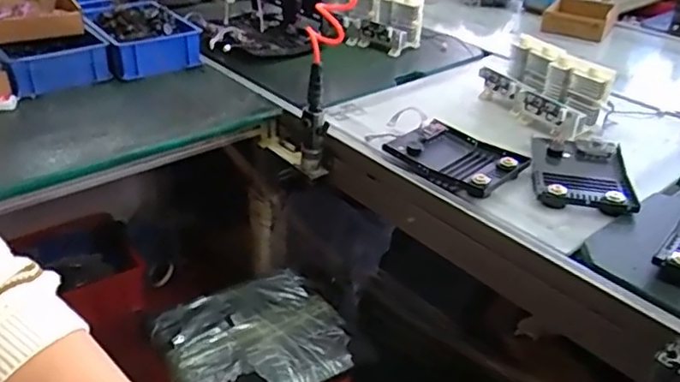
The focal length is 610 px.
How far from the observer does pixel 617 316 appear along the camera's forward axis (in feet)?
2.59

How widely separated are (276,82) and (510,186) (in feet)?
1.82

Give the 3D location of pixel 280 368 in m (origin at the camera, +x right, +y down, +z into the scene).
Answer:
(-0.095, 0.284, 0.967)

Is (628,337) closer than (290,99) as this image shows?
Yes

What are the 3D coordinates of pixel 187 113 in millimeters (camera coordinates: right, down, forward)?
(-298, -152, 1187)

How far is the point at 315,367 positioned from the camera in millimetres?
977

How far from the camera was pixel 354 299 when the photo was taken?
165.9cm

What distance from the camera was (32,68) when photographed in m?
1.21

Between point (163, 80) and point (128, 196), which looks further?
point (128, 196)

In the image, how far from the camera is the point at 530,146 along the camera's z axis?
1.10 m

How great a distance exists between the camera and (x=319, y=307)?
1.08 metres

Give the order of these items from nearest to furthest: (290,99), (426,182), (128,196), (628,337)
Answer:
(628,337), (426,182), (290,99), (128,196)

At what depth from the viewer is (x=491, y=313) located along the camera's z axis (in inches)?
61.75

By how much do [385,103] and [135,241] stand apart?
0.90m

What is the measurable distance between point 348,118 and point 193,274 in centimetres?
75.3

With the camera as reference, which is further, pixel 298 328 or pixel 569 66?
pixel 569 66

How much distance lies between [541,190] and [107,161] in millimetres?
747

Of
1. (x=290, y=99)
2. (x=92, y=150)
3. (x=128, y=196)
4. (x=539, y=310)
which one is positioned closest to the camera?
(x=539, y=310)

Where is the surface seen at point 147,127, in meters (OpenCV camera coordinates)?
(-0.355, -0.118, 1.118)

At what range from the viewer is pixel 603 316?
80.7 cm

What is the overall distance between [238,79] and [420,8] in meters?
0.48

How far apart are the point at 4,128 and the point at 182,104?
1.093 feet

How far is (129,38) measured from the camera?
4.257 ft
